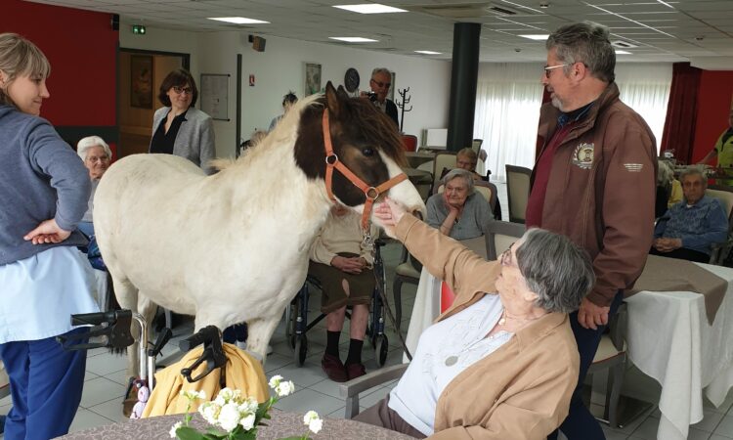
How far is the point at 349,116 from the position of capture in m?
2.30

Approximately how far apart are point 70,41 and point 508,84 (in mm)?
11612

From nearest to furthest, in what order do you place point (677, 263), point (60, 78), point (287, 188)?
point (287, 188), point (677, 263), point (60, 78)

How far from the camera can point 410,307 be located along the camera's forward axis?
547 centimetres

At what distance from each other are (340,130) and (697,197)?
3.98m

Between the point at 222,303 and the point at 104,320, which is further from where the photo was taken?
the point at 222,303

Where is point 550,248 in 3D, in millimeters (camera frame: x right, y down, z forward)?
(485, 76, 1792)

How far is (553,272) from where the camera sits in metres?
1.78

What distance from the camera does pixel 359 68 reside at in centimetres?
1545

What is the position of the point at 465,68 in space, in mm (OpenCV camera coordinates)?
(1431, -2178, 9828)

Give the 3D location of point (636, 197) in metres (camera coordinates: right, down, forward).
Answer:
(0.82, -0.07, 2.07)

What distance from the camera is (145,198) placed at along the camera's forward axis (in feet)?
9.40

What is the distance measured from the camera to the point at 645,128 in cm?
214

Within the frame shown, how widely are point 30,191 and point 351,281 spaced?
7.15 feet

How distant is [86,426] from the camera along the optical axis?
3.12 metres

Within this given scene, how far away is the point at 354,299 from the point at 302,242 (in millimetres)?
1558

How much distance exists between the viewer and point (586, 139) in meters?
2.18

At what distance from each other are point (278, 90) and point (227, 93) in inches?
44.9

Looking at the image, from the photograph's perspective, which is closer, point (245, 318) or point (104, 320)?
point (104, 320)

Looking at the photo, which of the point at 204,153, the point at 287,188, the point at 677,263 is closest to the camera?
the point at 287,188

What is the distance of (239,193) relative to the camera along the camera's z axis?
2498mm

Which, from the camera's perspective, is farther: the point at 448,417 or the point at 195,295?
the point at 195,295

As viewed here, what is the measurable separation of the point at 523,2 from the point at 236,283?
6.37m
